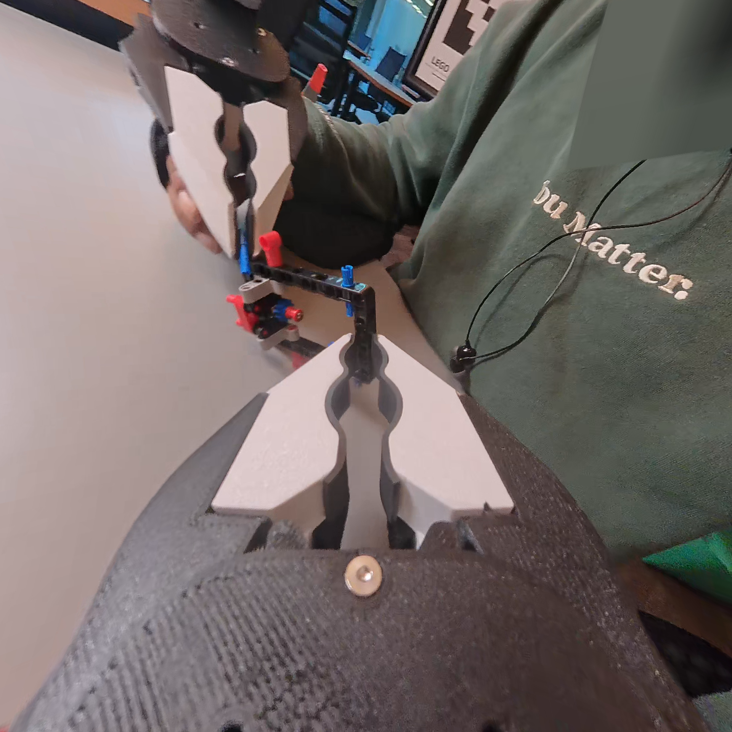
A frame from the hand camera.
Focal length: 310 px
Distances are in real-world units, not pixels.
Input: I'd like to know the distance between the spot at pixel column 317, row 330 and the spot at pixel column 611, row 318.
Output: 7.9 in
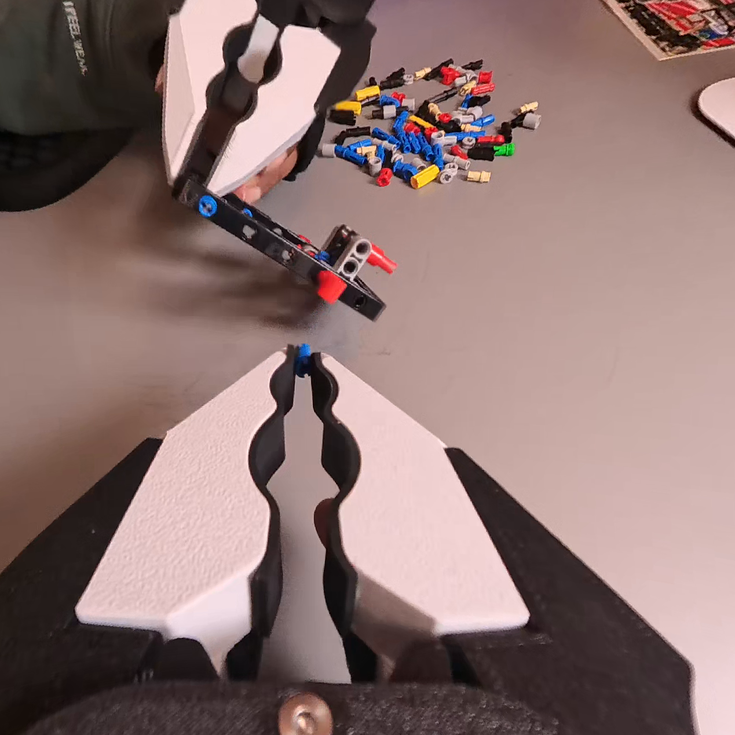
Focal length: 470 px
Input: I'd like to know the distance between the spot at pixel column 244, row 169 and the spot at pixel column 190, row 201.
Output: 1.2 in
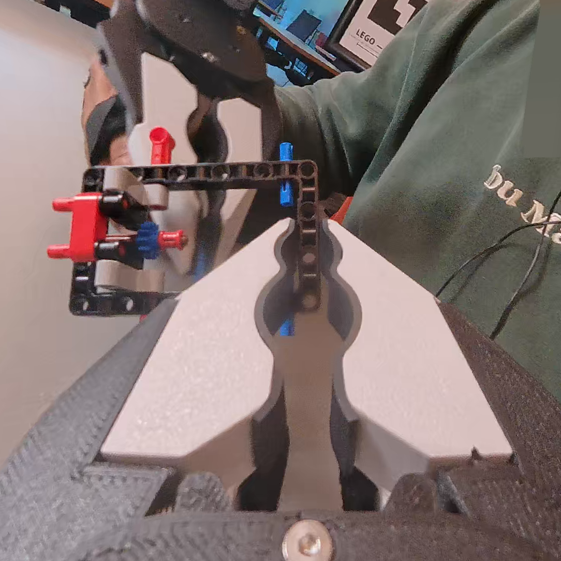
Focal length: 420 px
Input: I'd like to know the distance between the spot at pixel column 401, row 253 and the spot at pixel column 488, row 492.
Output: 10.2 in
